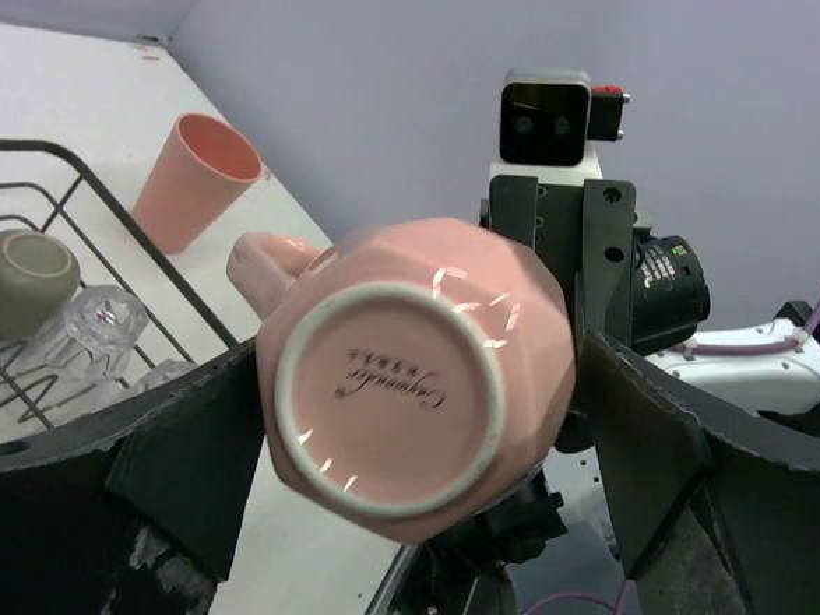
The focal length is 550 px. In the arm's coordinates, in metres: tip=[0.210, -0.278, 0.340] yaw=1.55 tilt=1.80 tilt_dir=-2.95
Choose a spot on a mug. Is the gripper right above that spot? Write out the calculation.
Mug: pixel (419, 378)
Where the gripper would land: below the picture
Error right in the picture ≈ -0.012 m
Error up in the picture ≈ -0.022 m, after correcting for the viewing angle (in raw pixels, the point is above the landing spot)
Picture right, in the arm's axes = (cos(yaw), sin(yaw)) = (cos(1.55), sin(1.55)) = (0.021, 1.000)
Picture up, in the arm's axes = (-sin(yaw), cos(yaw)) = (-1.000, 0.021)
Move = error right * picture right + error up * picture up = -0.012 * (0.021, 1.000) + (-0.022) * (-1.000, 0.021) = (0.022, -0.012) m
Target = tip + move = (0.210, -0.278) + (0.022, -0.012) = (0.232, -0.290) m
Length of the move = sqrt(0.022^2 + (-0.012)^2) = 0.025 m
Lined up (within 0.02 m)? 0.025 >= 0.02, so no
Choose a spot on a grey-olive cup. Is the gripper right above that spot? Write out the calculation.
Grey-olive cup: pixel (31, 273)
Where the gripper would land: below the picture
Error right in the picture ≈ -0.145 m
Error up in the picture ≈ 0.198 m
Picture right, in the arm's axes = (cos(yaw), sin(yaw)) = (cos(1.55), sin(1.55)) = (0.021, 1.000)
Picture up, in the arm's axes = (-sin(yaw), cos(yaw)) = (-1.000, 0.021)
Move = error right * picture right + error up * picture up = -0.145 * (0.021, 1.000) + 0.198 * (-1.000, 0.021) = (-0.201, -0.141) m
Target = tip + move = (0.210, -0.278) + (-0.201, -0.141) = (0.009, -0.419) m
Length of the move = sqrt((-0.201)^2 + (-0.141)^2) = 0.246 m
Lined up (within 0.02 m)? 0.246 >= 0.02, so no
